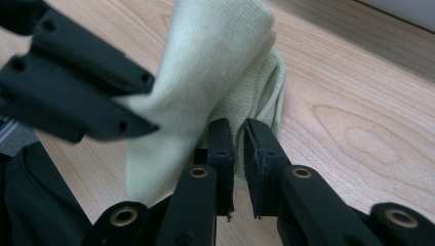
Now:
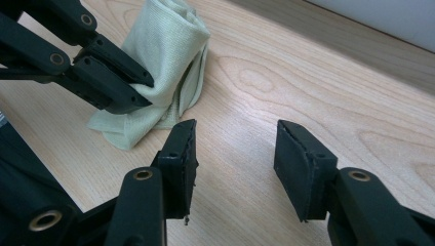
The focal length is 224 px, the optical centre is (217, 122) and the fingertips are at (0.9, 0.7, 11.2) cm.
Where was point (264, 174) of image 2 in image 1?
out of view
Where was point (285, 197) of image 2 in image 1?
out of view
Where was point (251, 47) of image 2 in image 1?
[362, 97]
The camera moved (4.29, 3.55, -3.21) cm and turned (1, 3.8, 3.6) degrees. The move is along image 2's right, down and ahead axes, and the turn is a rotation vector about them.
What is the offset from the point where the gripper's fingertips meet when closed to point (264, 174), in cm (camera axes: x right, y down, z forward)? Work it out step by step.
Same point in image 1: out of view, so can't triangulate
Depth by eye: about 12.4 cm
Right of the camera = (x - centre x) * depth / focal length = (264 - 217) * 12.4 / 224 = 2.6 cm
Down from the camera = (y - centre y) * depth / focal length = (174 - 122) * 12.4 / 224 = 2.9 cm
Offset = (right, down, depth) - fingertips = (2.6, 2.9, 12.4) - (0.9, 0.7, 11.2) = (1.7, 2.2, 1.2) cm
Would the fingertips close on that exact spot? no
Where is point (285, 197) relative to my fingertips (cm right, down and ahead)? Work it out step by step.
Same point in image 1: out of view, so can't triangulate
Depth by eye: about 11.8 cm
Right of the camera = (x - centre x) * depth / focal length = (285 - 217) * 11.8 / 224 = 3.6 cm
Down from the camera = (y - centre y) * depth / focal length = (197 - 122) * 11.8 / 224 = 4.0 cm
Offset = (right, down, depth) - fingertips = (3.6, 4.0, 11.8) - (0.9, 0.7, 11.2) = (2.7, 3.3, 0.6) cm
Would the fingertips close on that exact spot? no
